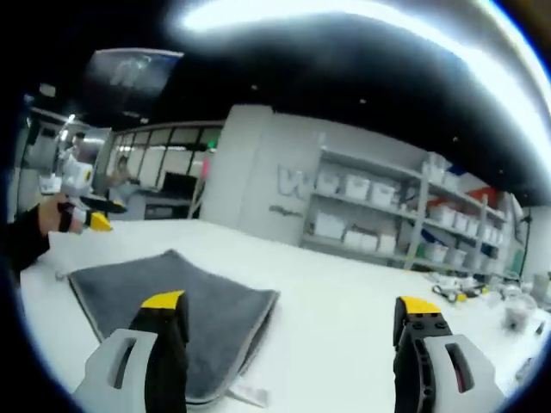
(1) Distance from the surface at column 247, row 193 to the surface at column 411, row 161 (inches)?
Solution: 114.4 inches
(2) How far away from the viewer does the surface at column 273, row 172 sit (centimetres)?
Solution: 287.3 centimetres
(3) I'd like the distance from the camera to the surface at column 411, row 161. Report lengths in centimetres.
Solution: 259.6 centimetres
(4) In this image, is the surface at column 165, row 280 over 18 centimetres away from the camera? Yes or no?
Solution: Yes
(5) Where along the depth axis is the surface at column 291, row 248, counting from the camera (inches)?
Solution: 40.8 inches
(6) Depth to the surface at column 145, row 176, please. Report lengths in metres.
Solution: 3.790 metres
